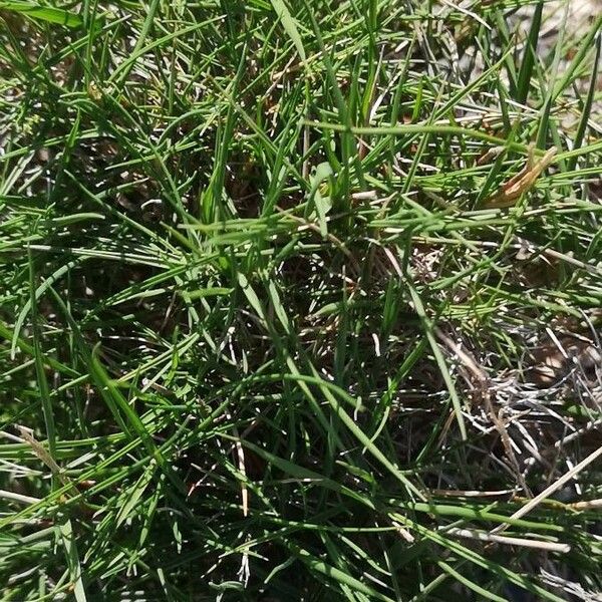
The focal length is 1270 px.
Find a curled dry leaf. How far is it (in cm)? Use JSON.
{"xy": [521, 181], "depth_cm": 52.6}
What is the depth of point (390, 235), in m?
0.545
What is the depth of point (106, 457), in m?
0.568
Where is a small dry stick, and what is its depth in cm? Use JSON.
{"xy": [487, 400], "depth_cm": 56.2}
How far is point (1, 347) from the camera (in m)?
0.591
